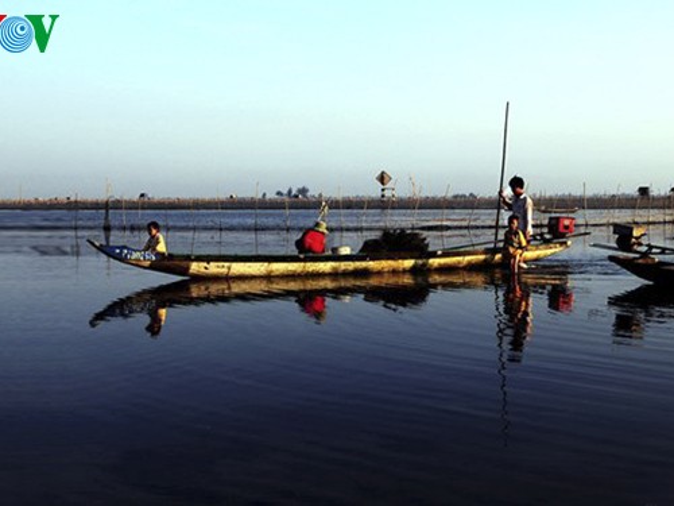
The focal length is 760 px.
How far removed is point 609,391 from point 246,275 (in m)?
11.7

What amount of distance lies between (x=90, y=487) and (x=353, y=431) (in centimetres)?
204

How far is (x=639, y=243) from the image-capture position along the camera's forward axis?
1608 centimetres

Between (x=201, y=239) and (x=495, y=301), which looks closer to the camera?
(x=495, y=301)

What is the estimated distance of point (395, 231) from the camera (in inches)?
866

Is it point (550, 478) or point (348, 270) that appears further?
point (348, 270)

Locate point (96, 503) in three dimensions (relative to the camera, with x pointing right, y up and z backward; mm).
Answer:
(-1449, -1511, -4642)

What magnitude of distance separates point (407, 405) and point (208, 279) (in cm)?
1163

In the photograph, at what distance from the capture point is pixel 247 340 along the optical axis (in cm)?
1025

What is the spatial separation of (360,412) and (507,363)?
249cm

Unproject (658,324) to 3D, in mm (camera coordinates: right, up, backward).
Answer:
(4741, -1054, -11096)

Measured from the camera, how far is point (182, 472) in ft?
16.9

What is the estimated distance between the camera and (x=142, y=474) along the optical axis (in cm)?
513

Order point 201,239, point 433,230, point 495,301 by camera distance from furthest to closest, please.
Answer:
point 433,230
point 201,239
point 495,301

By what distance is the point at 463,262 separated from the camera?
19.9m

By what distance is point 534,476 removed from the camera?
16.3ft

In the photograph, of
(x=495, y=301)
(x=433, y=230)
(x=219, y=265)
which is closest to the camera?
(x=495, y=301)

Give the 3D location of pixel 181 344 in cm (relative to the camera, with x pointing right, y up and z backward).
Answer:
(-202, -119, -995)

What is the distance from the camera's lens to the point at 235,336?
34.8 ft

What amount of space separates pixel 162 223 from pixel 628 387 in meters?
70.8

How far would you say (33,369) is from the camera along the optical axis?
8470mm

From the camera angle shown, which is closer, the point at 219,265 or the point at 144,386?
the point at 144,386

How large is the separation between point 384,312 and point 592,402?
6160 mm
